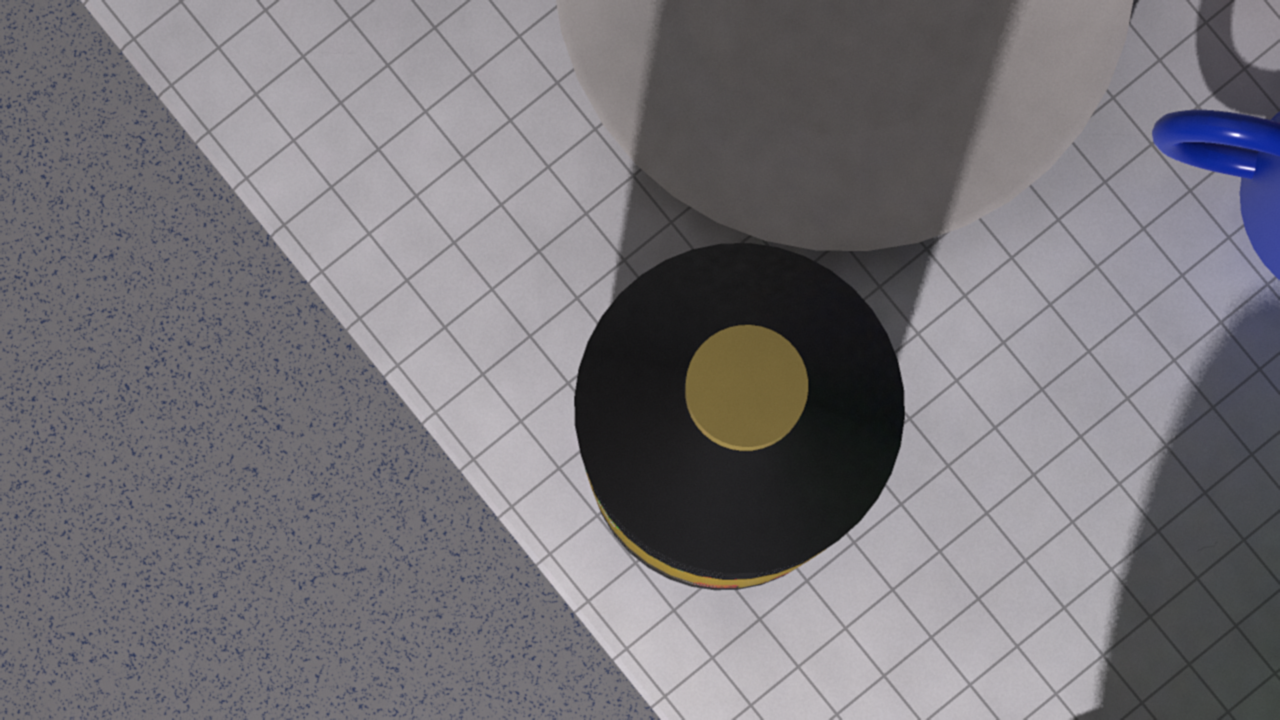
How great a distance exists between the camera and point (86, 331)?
7.143 ft

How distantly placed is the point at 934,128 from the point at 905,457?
0.108 metres

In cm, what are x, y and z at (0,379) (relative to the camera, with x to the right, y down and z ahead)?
(-36.2, 1.1, 217.5)

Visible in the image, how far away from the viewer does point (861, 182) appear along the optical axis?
49.11 inches

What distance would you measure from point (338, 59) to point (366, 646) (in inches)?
36.93

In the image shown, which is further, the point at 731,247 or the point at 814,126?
the point at 814,126

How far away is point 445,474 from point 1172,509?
96.2cm

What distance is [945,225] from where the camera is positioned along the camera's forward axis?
1235mm

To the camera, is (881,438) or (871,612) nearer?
(881,438)

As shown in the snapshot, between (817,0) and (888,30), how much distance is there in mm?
25

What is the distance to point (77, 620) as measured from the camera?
2164mm

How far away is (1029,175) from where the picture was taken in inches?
48.67

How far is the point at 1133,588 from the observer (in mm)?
1248

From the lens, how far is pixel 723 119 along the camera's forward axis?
1253 mm

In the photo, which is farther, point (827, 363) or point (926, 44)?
point (926, 44)

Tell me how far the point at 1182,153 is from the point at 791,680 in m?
0.211

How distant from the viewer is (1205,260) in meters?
1.257

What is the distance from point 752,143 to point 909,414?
102 millimetres

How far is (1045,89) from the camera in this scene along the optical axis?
1246 millimetres

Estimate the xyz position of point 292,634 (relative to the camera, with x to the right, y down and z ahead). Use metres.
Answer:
(-0.195, 0.154, 2.163)

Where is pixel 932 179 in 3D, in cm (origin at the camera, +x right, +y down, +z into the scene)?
(9.5, -5.8, 124.5)
